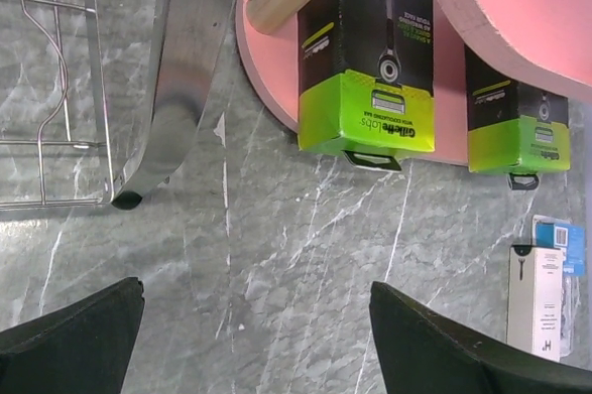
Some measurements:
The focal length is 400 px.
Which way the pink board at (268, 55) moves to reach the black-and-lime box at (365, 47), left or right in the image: right.
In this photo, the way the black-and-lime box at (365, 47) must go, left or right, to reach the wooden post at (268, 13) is left.
